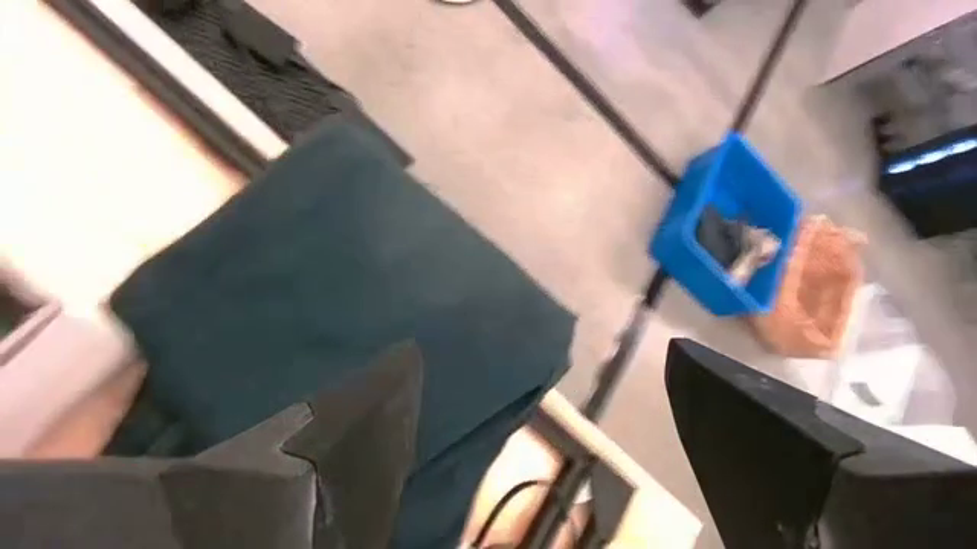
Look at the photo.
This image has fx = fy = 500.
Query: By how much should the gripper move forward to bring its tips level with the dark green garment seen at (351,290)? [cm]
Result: approximately 25 cm
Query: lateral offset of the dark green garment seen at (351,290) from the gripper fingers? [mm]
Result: 120 mm to the left
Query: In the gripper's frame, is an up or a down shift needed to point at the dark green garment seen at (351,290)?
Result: down
